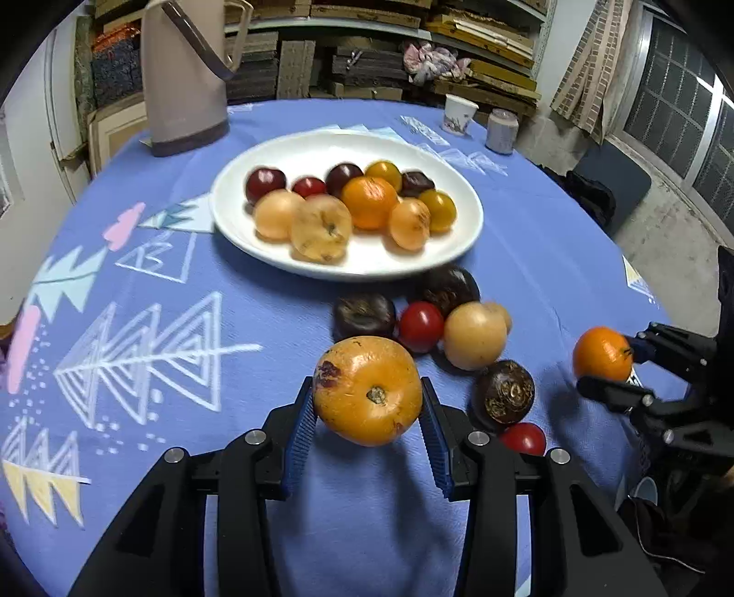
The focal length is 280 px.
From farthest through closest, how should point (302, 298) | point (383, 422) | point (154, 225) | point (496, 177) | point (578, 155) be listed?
point (578, 155) → point (496, 177) → point (154, 225) → point (302, 298) → point (383, 422)

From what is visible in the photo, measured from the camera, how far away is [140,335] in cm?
15.5

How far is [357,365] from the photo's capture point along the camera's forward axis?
9.9cm

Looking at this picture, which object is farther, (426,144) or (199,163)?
(426,144)

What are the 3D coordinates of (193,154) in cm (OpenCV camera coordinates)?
(-27.9, -25.3, 33.4)

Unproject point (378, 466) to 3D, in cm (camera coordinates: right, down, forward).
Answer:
(0.5, 8.2, 13.5)

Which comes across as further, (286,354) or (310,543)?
(286,354)

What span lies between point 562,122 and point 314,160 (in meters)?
1.715

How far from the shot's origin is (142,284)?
0.180 m

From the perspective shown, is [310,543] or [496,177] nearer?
[310,543]

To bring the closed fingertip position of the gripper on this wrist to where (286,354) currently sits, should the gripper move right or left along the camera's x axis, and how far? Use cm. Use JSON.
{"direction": "left", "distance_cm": 5.0}

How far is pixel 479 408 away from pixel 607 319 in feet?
0.742

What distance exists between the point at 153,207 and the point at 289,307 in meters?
0.237

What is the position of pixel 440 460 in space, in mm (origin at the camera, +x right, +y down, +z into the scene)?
(22, 45, 75)

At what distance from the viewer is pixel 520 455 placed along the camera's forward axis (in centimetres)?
7.1

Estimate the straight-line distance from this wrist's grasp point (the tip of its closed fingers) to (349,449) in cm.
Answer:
4.1

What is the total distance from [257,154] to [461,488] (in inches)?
13.17

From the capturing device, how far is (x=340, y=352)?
0.103 meters

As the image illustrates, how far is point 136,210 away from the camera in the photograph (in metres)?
0.238

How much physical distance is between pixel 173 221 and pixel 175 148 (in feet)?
0.775

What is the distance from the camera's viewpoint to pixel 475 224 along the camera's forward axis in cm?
22.5

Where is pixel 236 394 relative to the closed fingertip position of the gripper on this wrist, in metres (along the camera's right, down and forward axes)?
(-0.077, 0.013, 0.017)

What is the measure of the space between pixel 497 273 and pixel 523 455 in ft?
0.669

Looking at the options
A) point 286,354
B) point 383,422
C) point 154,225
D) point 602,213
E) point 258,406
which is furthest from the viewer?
point 602,213

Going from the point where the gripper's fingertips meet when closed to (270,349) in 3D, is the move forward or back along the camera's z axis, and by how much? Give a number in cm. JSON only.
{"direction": "forward", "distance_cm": 3.7}

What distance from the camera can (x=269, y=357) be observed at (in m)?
0.165

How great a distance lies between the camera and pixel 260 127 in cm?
40.1
